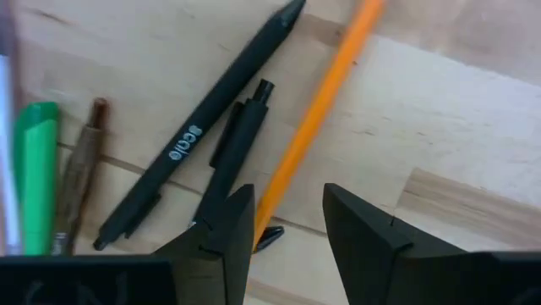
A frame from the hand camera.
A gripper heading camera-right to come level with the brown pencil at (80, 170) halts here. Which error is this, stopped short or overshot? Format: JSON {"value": "overshot"}
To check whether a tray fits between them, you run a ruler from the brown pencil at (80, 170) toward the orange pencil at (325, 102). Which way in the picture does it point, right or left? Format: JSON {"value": "right"}
